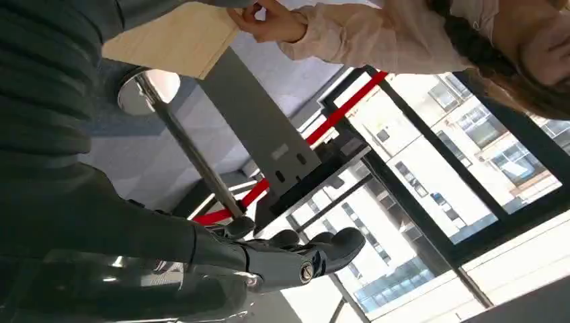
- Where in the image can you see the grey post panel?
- <262, 141>
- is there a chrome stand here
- yes
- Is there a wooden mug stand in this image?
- no
